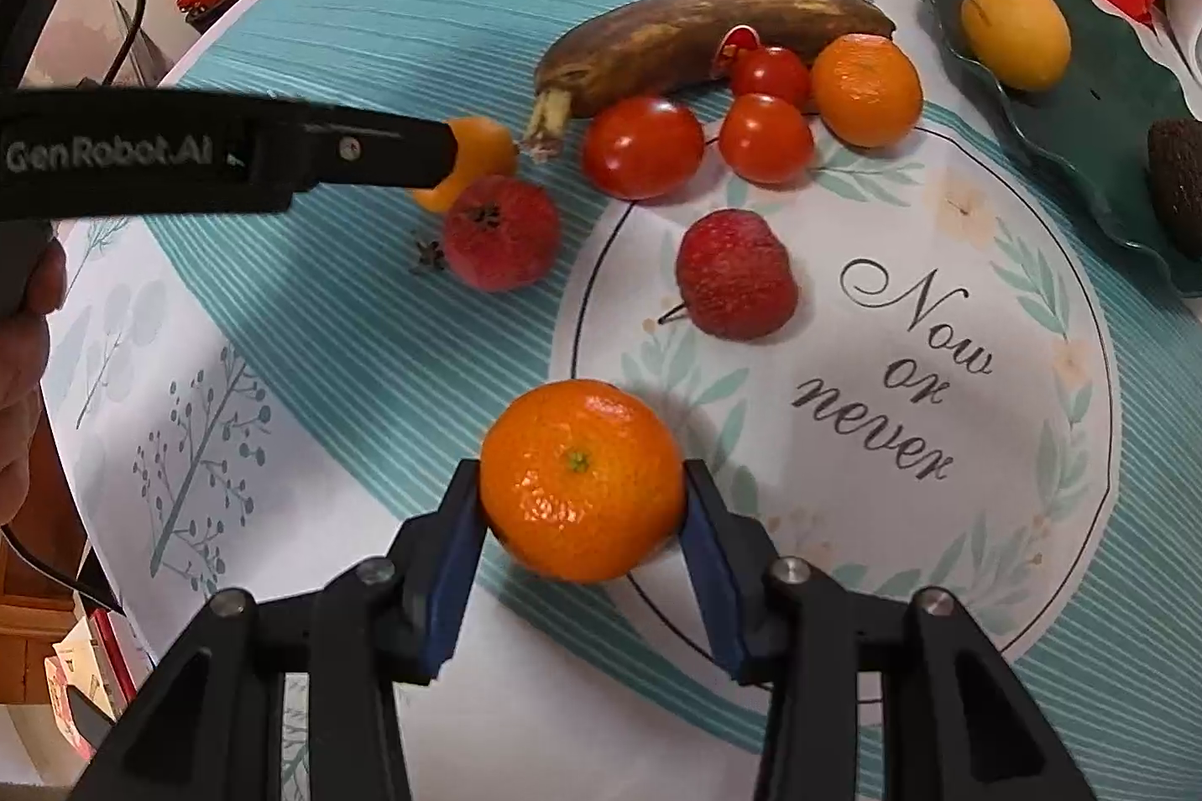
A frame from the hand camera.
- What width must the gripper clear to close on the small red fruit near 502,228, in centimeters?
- 3.3 cm
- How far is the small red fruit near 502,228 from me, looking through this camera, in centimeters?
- 13.1 cm
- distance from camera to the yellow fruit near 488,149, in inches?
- 5.7 in
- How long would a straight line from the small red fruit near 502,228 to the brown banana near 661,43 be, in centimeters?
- 8.0 cm
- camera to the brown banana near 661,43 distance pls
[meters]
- 0.142 m
